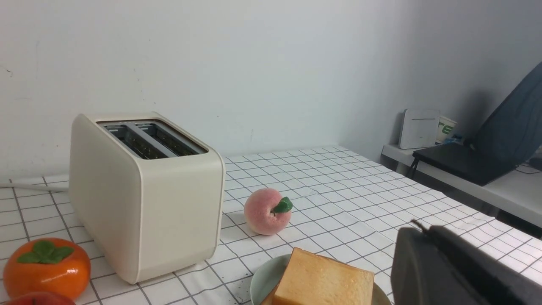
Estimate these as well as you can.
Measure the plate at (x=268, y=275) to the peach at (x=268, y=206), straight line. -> ~12.6 centimetres
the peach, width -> Close to 7.6 centimetres.
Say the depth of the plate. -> The camera is 51.4 centimetres from the plate.
